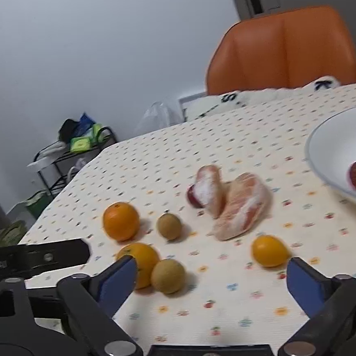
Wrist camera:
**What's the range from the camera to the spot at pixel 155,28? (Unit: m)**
1.655 m

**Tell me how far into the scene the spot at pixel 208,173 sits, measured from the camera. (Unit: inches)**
11.9 in

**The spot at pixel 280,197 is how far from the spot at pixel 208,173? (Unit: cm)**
7.5 cm

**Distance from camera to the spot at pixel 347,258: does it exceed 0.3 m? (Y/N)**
N

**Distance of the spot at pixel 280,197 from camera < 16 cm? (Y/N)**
N

